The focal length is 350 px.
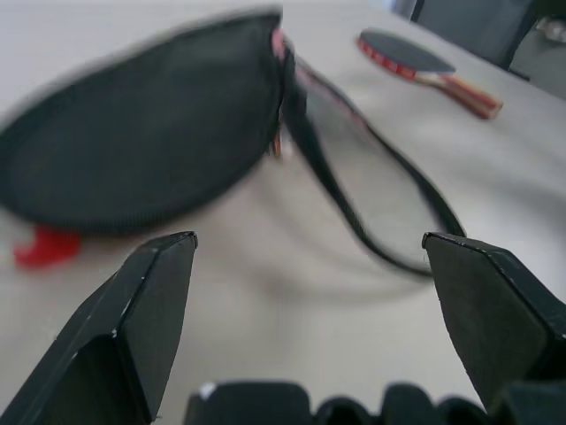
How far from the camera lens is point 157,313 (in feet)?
0.234

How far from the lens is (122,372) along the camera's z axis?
0.060 meters

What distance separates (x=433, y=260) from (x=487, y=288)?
2.7cm

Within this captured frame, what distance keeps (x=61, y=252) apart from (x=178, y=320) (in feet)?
0.415

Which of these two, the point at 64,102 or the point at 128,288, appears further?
the point at 64,102

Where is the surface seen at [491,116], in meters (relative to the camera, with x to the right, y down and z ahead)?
(0.278, -0.130, 0.453)

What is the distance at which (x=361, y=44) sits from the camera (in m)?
0.527

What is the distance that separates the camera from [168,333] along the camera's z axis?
3.03 inches

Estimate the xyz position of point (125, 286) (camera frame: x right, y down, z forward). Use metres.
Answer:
(-0.030, 0.014, 0.066)

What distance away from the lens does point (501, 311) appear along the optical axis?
0.068 metres

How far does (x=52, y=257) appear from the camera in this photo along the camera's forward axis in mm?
174

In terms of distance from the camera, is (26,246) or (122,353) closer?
(122,353)

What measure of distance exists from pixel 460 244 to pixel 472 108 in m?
0.454

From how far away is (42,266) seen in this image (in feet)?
0.557

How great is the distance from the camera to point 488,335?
7.2cm

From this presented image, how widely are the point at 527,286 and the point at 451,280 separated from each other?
2.2 centimetres

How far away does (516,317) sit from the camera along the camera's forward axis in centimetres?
6.4

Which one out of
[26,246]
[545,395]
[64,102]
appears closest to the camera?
[545,395]

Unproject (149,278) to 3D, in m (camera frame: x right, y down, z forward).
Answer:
(-0.026, 0.013, 0.069)

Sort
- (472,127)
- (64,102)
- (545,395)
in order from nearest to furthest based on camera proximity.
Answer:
(545,395) → (64,102) → (472,127)

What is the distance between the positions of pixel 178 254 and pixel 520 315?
74 millimetres

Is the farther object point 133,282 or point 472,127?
point 472,127

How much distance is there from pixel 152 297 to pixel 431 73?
52.5 cm
